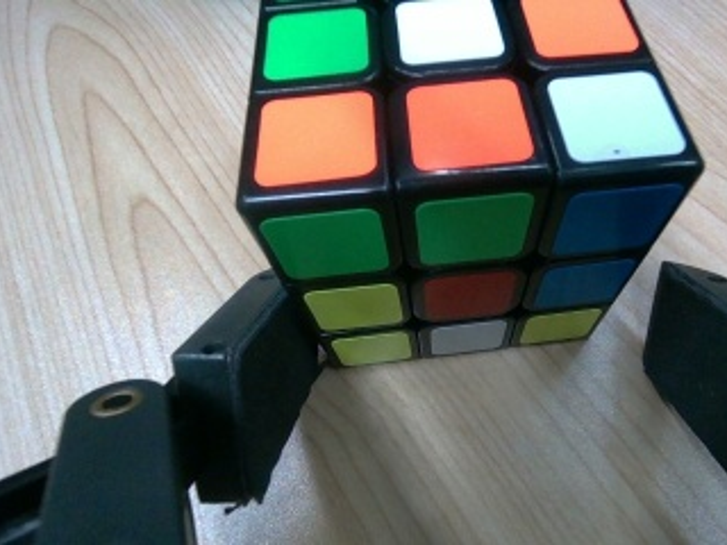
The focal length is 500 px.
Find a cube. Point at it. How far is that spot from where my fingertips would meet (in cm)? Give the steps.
Where the fingertips would meet: pixel (472, 301), depth: about 11.2 cm
Cube: pixel (453, 148), depth: about 5.4 cm
Forward = object depth - fingertip depth = 5.4 - 11.2 = -5.8 cm
Right of the fingertips: about -0.7 cm
Down from the fingertips: about -2.0 cm
Straight-line distance = sqrt(forward^2 + right^2 + down^2) = sqrt((-5.8)^2 + (-0.7)^2 + (-2.0)^2) = 6.2 cm
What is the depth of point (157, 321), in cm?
11.1
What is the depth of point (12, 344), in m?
0.108
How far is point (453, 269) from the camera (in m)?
0.066
